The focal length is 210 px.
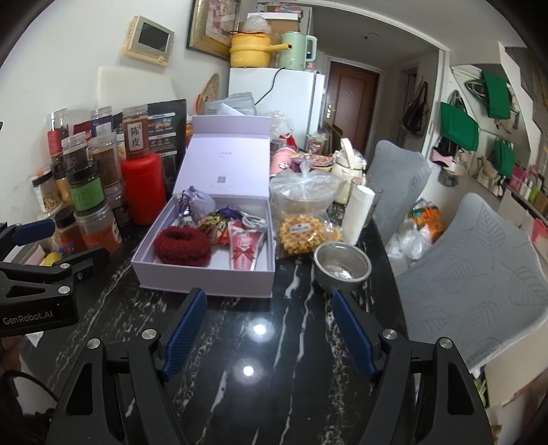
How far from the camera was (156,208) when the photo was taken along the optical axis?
428 mm

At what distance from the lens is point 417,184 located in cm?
51.6

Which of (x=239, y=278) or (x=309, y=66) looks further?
(x=309, y=66)

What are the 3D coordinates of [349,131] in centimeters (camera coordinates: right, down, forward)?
(146.6, -187.9, 335.5)

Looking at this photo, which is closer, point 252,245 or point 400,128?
point 252,245

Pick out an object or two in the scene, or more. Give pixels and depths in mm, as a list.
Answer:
- black marble table (274, 342): 256 mm
- white fridge (291, 99): 926 mm
- brown door (353, 106): 3066 mm

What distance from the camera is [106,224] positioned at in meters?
0.30

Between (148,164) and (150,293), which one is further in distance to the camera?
(148,164)

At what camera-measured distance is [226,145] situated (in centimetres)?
51.5

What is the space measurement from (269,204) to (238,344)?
28.3 centimetres

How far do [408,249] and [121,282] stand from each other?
73.74 inches

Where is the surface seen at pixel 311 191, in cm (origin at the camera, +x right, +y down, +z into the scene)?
(8.8, -8.7, 42.8)

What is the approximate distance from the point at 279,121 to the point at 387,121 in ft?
9.46

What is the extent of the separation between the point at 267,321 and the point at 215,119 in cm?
51.1

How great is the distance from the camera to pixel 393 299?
328mm

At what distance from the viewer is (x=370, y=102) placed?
2.91m

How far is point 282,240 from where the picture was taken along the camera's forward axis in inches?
15.72

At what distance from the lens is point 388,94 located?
243.4cm
